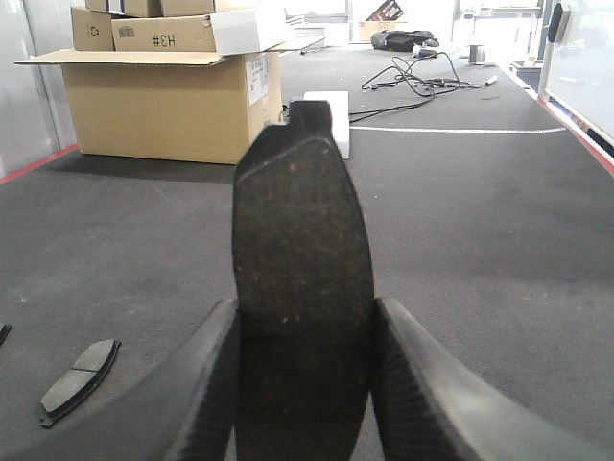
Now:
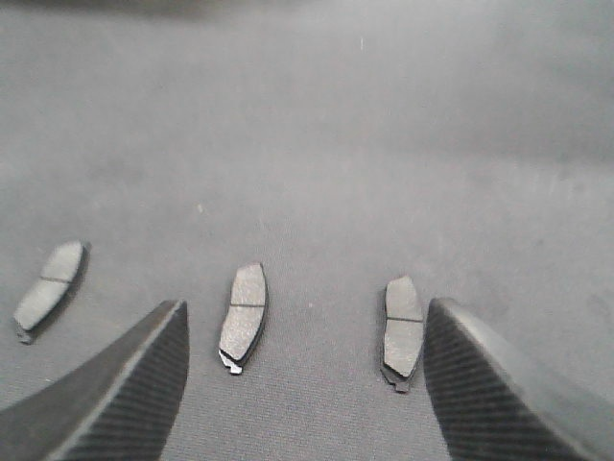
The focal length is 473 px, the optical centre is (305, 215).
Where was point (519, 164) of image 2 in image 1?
[527, 284]
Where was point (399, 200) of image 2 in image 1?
[413, 311]
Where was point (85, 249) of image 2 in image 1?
[115, 345]
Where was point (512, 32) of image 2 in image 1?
[509, 188]
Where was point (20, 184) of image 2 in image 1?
[66, 296]
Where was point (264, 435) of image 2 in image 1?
out of view
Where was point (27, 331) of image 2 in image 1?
[49, 414]
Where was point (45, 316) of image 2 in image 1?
[69, 400]
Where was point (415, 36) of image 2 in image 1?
[423, 191]
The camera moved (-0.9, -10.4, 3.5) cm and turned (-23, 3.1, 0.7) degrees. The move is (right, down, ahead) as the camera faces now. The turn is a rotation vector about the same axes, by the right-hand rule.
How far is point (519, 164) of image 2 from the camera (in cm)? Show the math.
In image 1: (527, 284)
Lens distortion: small
With the camera's turn undone = (527, 284) rotated by (23, -3.1, -0.7) degrees = (501, 89)
Parallax in y = 89 - 164 = -75 px
Pixels from centre = 89 - 215 = -126 px
Depth = (focal length * move down - pixels from centre * move ahead) / parallax = (473 * (-10.4) - (-126) * 3.5) / (-75) = (-4919.2 - (-441)) / (-75) = -4478.2 / (-75) = 59.7 cm
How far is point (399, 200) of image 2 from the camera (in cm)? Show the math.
In image 1: (413, 311)
Lens distortion: small
With the camera's turn undone = (413, 311) rotated by (23, -3.1, -0.7) degrees = (386, 117)
Parallax in y = 117 - 200 = -83 px
Pixels from centre = 117 - 215 = -98 px
Depth = (focal length * move down - pixels from centre * move ahead) / parallax = (473 * (-10.4) - (-98) * 3.5) / (-83) = (-4919.2 - (-343)) / (-83) = -4576.2 / (-83) = 55.1 cm
